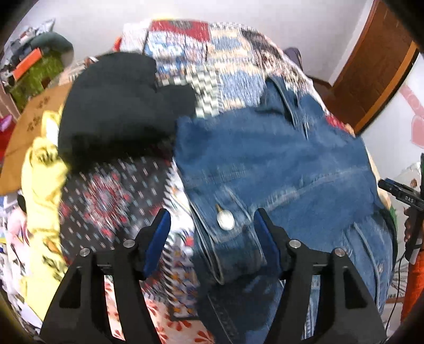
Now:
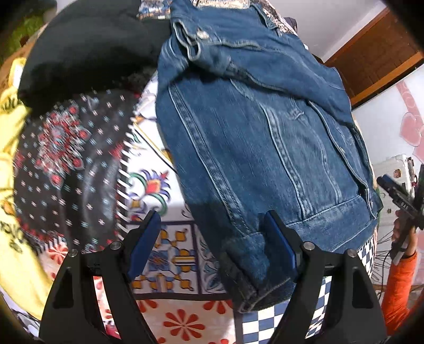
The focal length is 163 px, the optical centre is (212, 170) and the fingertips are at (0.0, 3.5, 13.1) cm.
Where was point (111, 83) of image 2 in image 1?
[143, 150]
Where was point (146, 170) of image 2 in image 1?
[185, 230]
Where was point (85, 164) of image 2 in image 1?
[130, 221]
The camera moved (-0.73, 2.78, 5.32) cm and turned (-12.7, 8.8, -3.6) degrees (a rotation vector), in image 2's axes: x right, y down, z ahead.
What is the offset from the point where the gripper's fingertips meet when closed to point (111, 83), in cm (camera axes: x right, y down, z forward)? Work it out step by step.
In image 1: (143, 150)
Lens distortion: too large to triangulate
Depth by eye ≈ 17.3 cm
Right of the camera ≈ -14.3 cm
Down from the camera ≈ -12.3 cm
Offset = (right, down, depth) - fingertips = (-14.3, -12.3, 17.3) - (0.0, 3.5, 13.1) = (-14.3, -15.8, 4.2) cm
Would the fingertips close on that exact spot? no
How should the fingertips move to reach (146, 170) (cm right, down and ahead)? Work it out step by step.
In image 1: (185, 230)
Lens distortion: too large to triangulate
Depth by eye ≈ 14.1 cm
Right of the camera ≈ -6.0 cm
Down from the camera ≈ 0.0 cm
Offset = (right, down, depth) - fingertips = (-6.0, 0.0, 14.1) - (0.0, 3.5, 13.1) = (-6.0, -3.5, 1.0) cm
Would the fingertips close on that exact spot? no
